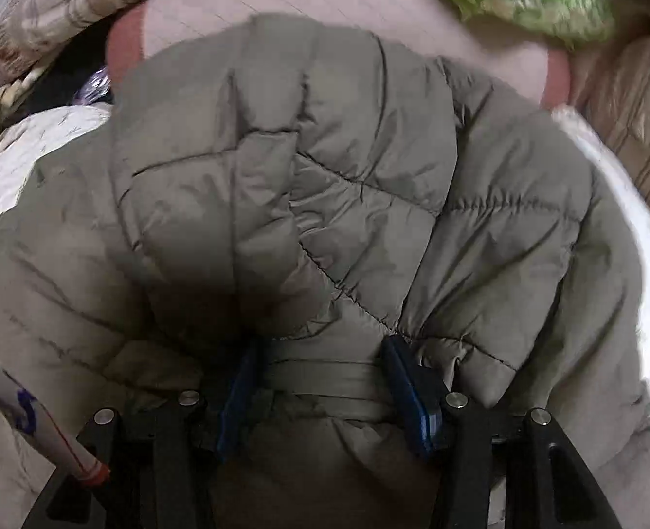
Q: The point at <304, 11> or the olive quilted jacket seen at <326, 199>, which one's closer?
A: olive quilted jacket seen at <326, 199>
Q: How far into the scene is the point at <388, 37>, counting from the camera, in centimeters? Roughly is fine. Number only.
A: 29
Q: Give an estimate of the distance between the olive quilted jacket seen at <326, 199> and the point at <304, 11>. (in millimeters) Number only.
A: 318
